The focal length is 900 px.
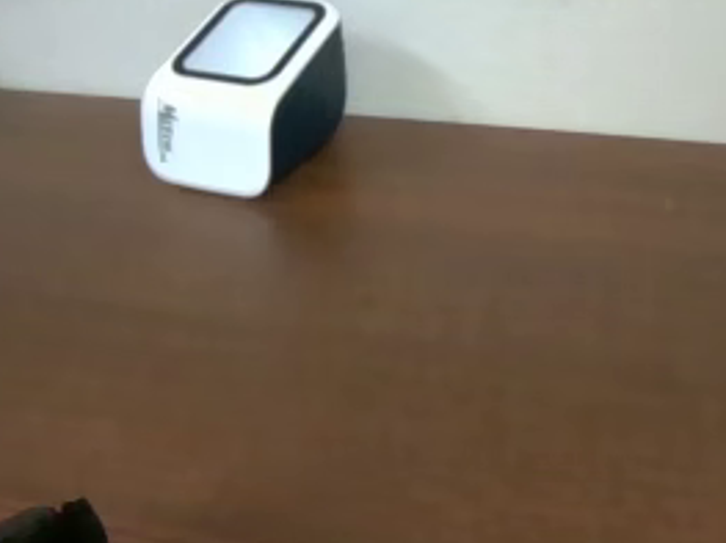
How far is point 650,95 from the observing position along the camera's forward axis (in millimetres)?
587

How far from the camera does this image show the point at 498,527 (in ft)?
1.042

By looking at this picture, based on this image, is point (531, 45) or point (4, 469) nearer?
point (4, 469)

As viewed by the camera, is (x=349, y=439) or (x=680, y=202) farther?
(x=680, y=202)

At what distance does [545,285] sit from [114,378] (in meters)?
0.205

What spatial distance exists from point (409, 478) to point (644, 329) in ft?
0.467

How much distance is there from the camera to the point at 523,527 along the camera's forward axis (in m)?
0.316

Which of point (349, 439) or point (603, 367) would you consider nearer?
point (349, 439)

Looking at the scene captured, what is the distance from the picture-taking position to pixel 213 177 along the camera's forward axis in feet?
1.824

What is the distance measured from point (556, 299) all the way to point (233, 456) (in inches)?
6.79

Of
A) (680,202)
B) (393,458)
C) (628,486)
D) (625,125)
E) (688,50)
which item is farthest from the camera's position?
(625,125)

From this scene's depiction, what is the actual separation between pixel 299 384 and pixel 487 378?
0.265 feet

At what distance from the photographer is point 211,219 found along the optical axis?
0.538 meters

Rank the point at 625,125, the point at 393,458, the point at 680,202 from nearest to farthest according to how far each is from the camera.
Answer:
the point at 393,458, the point at 680,202, the point at 625,125

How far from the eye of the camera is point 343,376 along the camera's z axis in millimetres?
402

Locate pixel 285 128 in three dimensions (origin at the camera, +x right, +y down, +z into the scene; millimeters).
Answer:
(-44, -86, 547)

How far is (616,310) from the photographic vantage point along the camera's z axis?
0.428 metres

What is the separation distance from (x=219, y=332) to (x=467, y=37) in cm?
28.8

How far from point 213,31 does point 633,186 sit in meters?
0.282

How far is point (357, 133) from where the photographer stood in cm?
63.5

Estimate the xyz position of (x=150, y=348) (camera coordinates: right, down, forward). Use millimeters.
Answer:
(-94, 35, 432)

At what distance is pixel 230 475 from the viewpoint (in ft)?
1.170

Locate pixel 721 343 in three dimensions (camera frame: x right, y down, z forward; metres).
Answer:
(0.166, 0.034, 0.396)
